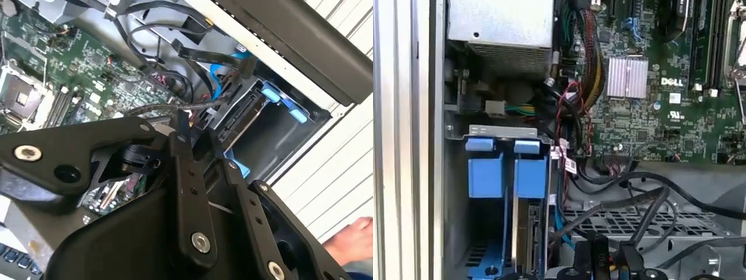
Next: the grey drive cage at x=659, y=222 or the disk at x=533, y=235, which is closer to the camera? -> The disk
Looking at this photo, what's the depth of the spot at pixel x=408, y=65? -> 350mm
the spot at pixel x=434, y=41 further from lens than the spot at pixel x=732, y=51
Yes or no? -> No
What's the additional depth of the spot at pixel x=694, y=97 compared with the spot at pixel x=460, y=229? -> 98mm
